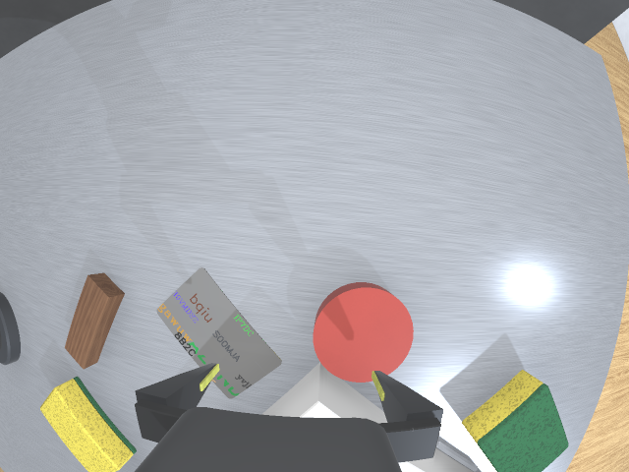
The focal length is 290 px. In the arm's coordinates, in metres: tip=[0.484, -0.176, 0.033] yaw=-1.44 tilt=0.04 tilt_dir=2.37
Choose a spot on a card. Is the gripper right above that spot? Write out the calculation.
Card: at (217, 334)
Going straight down, the gripper lands at: (300, 347)
Offset right in the picture ≈ -0.058 m
Offset up in the picture ≈ 0.005 m
Picture right, in the arm's axes = (cos(yaw), sin(yaw)) = (cos(-1.44), sin(-1.44)) = (0.130, -0.991)
Picture up, in the arm's axes = (-sin(yaw), cos(yaw)) = (0.991, 0.130)
Move = offset right * picture right + offset up * picture up = -0.058 * (0.130, -0.991) + 0.005 * (0.991, 0.130) = (-0.003, 0.058) m
Goal = tip + move = (0.484, -0.176) + (-0.003, 0.058) = (0.481, -0.118) m
Distance to move = sqrt((-0.003)^2 + 0.058^2) = 0.058 m
Lined up (within 0.02 m)? 0.058 >= 0.02, so no
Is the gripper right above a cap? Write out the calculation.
Cap: at (362, 331)
Going straight down, the gripper lands at: (300, 347)
Offset right in the picture ≈ 0.037 m
Offset up in the picture ≈ 0.019 m
Picture right, in the arm's axes = (cos(yaw), sin(yaw)) = (cos(-1.44), sin(-1.44)) = (0.130, -0.991)
Picture up, in the arm's axes = (-sin(yaw), cos(yaw)) = (0.991, 0.130)
Move = offset right * picture right + offset up * picture up = 0.037 * (0.130, -0.991) + 0.019 * (0.991, 0.130) = (0.024, -0.034) m
Goal = tip + move = (0.484, -0.176) + (0.024, -0.034) = (0.508, -0.210) m
Distance to move = sqrt(0.024^2 + (-0.034)^2) = 0.042 m
Lined up (within 0.02 m)? 0.042 >= 0.02, so no
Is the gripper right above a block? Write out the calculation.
Block: at (92, 319)
Going straight down, the gripper lands at: (300, 347)
Offset right in the picture ≈ -0.160 m
Offset up in the picture ≈ 0.006 m
Picture right, in the arm's axes = (cos(yaw), sin(yaw)) = (cos(-1.44), sin(-1.44)) = (0.130, -0.991)
Picture up, in the arm's axes = (-sin(yaw), cos(yaw)) = (0.991, 0.130)
Move = offset right * picture right + offset up * picture up = -0.160 * (0.130, -0.991) + 0.006 * (0.991, 0.130) = (-0.015, 0.159) m
Goal = tip + move = (0.484, -0.176) + (-0.015, 0.159) = (0.469, -0.017) m
Distance to move = sqrt((-0.015)^2 + 0.159^2) = 0.160 m
Lined up (within 0.02 m)? 0.160 >= 0.02, so no
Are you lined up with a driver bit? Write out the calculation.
Driver bit: at (456, 456)
Going straight down, the gripper lands at: (300, 347)
Offset right in the picture ≈ 0.129 m
Offset up in the picture ≈ -0.105 m
Picture right, in the arm's axes = (cos(yaw), sin(yaw)) = (cos(-1.44), sin(-1.44)) = (0.130, -0.991)
Picture up, in the arm's axes = (-sin(yaw), cos(yaw)) = (0.991, 0.130)
Move = offset right * picture right + offset up * picture up = 0.129 * (0.130, -0.991) + (-0.105) * (0.991, 0.130) = (-0.087, -0.141) m
Goal = tip + move = (0.484, -0.176) + (-0.087, -0.141) = (0.397, -0.317) m
Distance to move = sqrt((-0.087)^2 + (-0.141)^2) = 0.166 m
Lined up (within 0.02 m)? 0.166 >= 0.02, so no
